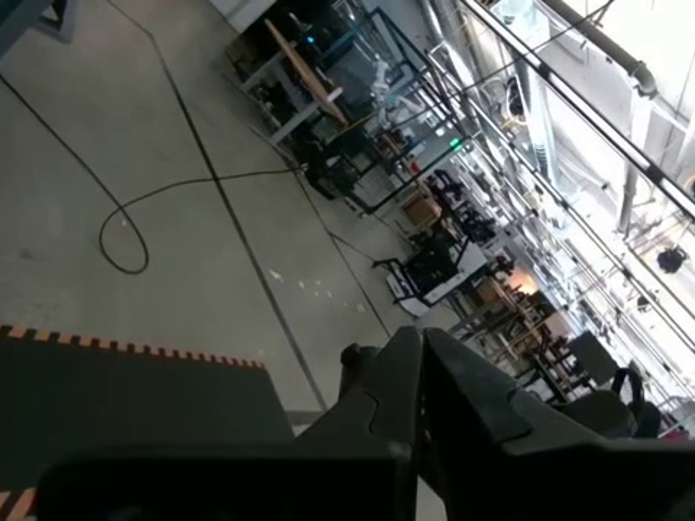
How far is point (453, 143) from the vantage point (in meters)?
5.217

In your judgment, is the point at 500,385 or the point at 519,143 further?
the point at 519,143

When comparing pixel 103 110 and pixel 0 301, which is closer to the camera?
pixel 0 301

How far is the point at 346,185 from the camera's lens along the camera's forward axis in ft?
17.613

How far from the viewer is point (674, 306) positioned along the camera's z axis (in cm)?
459.2

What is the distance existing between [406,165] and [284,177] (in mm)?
1627

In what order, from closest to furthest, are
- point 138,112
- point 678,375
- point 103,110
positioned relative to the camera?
point 103,110 < point 138,112 < point 678,375

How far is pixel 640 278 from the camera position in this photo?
4712mm

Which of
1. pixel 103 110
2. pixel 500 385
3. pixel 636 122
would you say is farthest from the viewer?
pixel 636 122

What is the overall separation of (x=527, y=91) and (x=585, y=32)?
1.795m

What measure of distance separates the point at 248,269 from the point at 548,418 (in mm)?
2707

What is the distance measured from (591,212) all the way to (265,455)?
5613 millimetres

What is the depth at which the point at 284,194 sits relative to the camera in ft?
13.515

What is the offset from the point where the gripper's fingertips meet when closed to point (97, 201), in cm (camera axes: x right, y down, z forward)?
(-104.5, -26.0, 190.3)

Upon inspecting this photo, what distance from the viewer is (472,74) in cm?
526.6

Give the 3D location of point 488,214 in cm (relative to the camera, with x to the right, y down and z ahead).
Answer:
(159.7, -51.2, 520.7)

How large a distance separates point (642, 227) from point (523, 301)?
4.751 ft

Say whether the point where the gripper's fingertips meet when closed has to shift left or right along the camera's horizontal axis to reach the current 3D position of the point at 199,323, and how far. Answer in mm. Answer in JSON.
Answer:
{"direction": "left", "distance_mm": 642}

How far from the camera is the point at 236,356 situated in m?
2.095

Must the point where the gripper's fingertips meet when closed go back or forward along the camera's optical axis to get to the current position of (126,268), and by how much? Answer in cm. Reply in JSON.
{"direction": "forward", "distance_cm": 179.0}

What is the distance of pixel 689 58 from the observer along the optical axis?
292.5 cm

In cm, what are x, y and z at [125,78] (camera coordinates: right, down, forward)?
(-137.0, -112.5, 300.4)

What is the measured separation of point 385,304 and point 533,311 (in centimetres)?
163.0

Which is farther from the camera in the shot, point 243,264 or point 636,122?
point 636,122

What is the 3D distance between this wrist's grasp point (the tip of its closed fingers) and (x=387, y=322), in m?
4.115

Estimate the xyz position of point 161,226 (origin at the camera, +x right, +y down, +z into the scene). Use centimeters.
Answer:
(-87.0, -15.9, 227.7)

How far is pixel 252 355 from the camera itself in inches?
86.90
